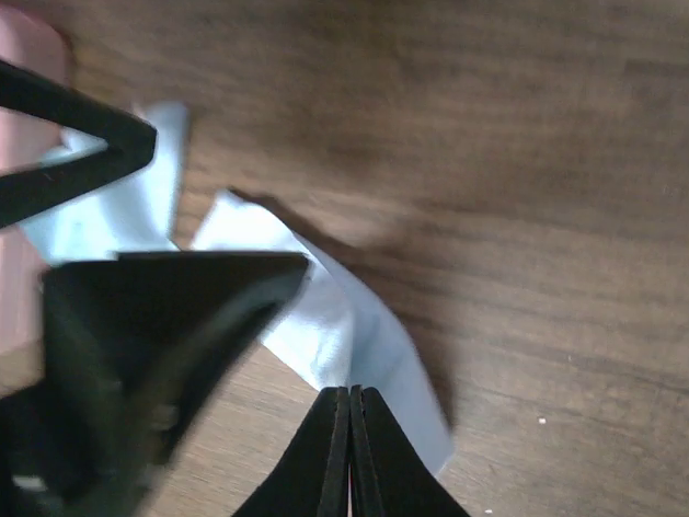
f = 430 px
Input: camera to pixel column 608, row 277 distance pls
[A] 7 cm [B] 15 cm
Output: [B] 15 cm
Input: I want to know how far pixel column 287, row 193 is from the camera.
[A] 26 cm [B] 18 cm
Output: [B] 18 cm
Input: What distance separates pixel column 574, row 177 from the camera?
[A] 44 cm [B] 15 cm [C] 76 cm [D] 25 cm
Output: [B] 15 cm
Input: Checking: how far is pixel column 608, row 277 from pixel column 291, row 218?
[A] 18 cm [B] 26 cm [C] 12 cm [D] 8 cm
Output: [C] 12 cm
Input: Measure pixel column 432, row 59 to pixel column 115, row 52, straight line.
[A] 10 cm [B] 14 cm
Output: [B] 14 cm
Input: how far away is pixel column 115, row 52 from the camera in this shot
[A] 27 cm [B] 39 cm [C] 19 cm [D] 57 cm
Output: [C] 19 cm
